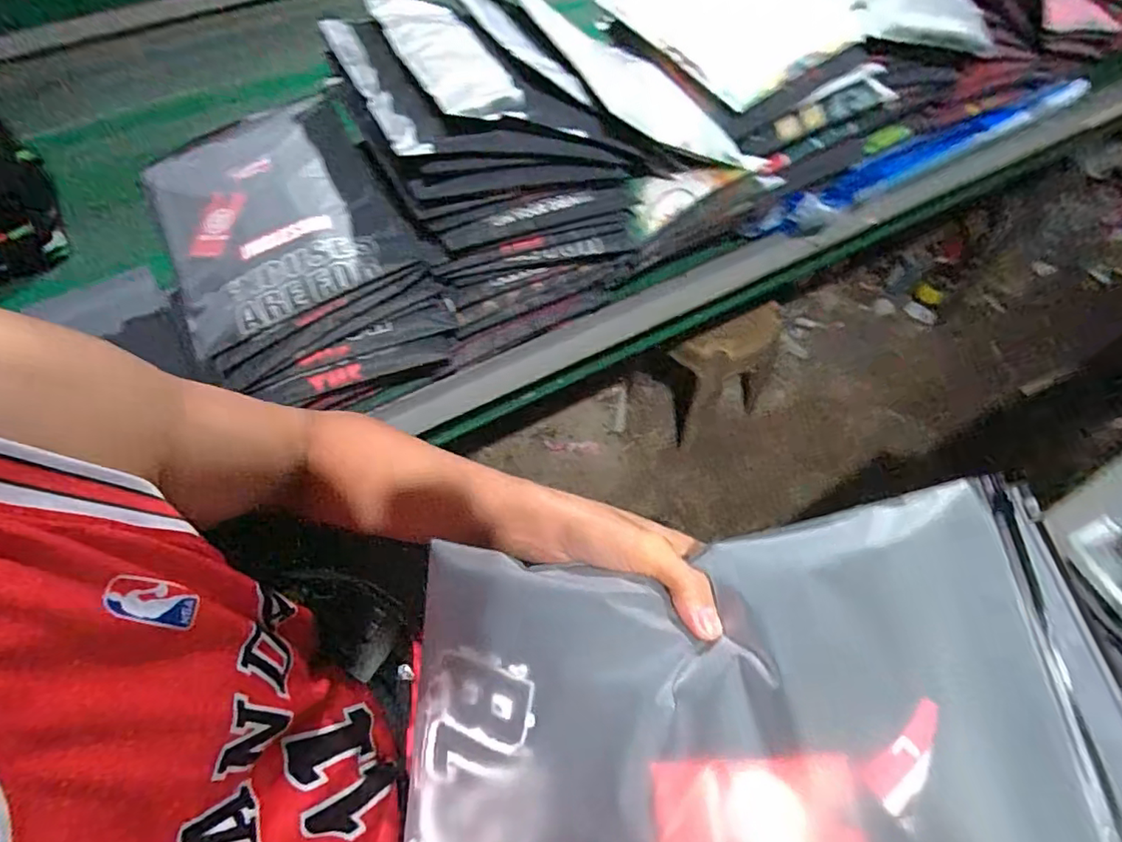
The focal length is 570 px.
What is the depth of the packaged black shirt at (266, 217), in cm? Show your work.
Endpoints: (193, 348), (411, 225)
Real size ≈ 29.9 cm
Size in the image = √((411 - 193)² + (348 - 225)²) = 250 px
Distance from the camera = focal length × real size / size in the image = 570 × 29.9 / 250 = 68.2 cm
